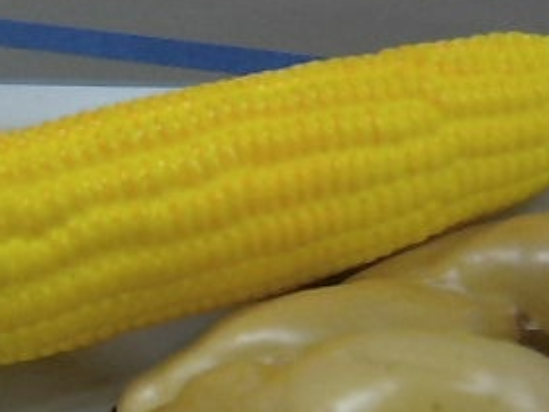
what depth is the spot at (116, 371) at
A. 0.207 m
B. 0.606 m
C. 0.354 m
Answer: A
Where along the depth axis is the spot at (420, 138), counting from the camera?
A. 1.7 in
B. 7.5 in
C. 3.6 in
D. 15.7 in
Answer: B
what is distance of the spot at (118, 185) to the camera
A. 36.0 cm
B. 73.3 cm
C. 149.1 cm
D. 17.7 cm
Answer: D
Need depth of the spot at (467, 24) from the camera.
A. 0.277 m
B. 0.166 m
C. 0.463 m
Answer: A
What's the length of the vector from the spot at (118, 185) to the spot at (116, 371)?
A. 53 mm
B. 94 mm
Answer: A
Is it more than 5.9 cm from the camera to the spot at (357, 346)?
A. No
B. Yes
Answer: B
